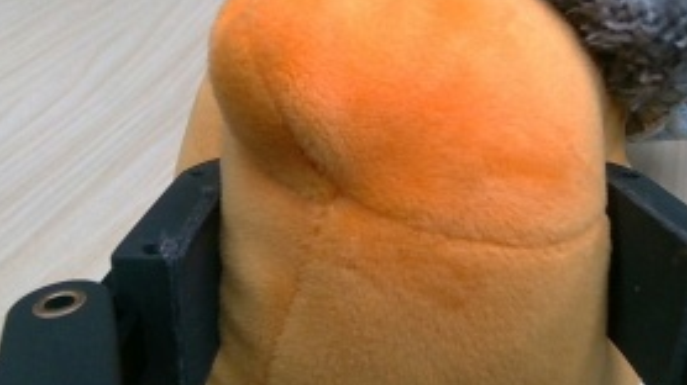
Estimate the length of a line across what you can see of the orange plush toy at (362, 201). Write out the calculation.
Real size ≈ 5.5 cm
Edges: (222, 207), (605, 193)
Size in pixels = √((605 − 222)² + (207 − 193)²) = 383 px
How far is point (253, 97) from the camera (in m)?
0.07
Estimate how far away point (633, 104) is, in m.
0.11
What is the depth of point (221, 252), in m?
0.08
